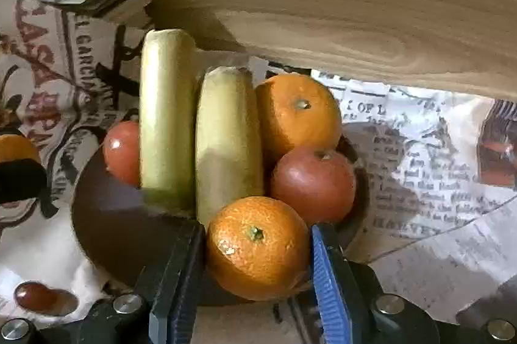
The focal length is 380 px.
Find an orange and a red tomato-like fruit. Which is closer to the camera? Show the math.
Orange: at (256, 237), depth ≈ 10.7 cm
Red tomato-like fruit: at (311, 179), depth ≈ 19.9 cm
Depths: 10.7 < 19.9
Closer to the camera: orange
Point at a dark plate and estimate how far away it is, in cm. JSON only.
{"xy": [121, 234], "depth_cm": 21.5}
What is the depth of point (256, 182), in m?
0.202
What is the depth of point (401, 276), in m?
0.197
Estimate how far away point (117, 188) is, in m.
0.249
